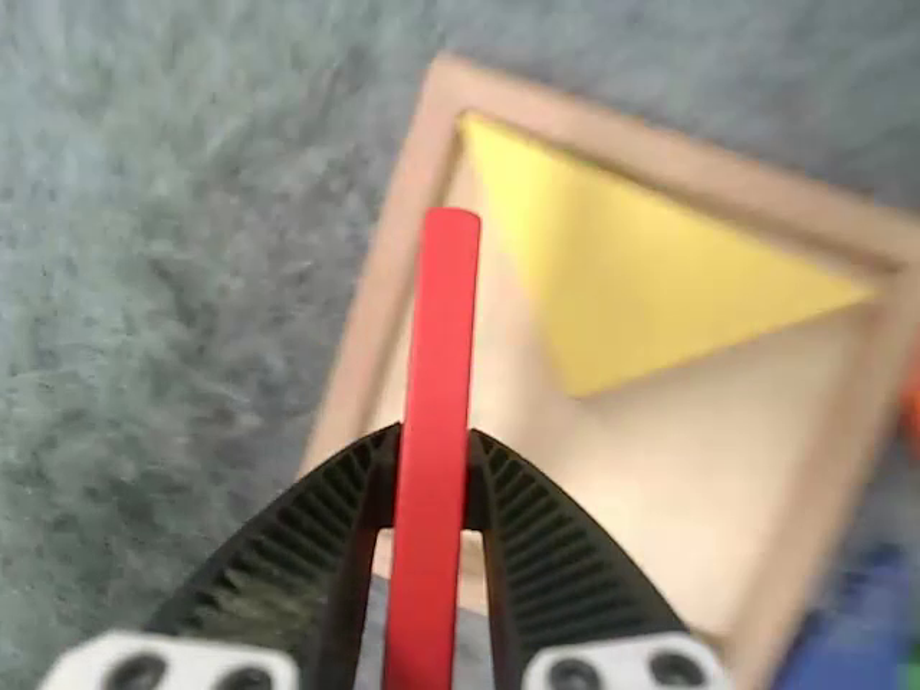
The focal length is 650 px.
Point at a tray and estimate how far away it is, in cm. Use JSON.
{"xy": [377, 281], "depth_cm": 16.0}
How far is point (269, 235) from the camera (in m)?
0.166
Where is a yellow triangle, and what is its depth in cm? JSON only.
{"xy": [633, 281], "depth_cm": 14.8}
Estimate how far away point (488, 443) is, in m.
0.122
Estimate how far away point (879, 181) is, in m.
0.149
